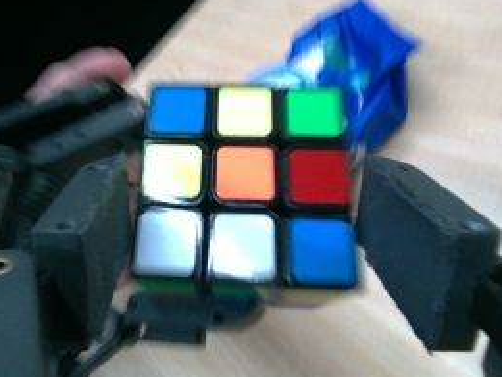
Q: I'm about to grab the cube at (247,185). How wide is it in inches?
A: Roughly 2.1 in
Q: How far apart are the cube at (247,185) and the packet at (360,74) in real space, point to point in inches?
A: Roughly 8.1 in
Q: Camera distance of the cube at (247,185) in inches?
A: Roughly 4.5 in
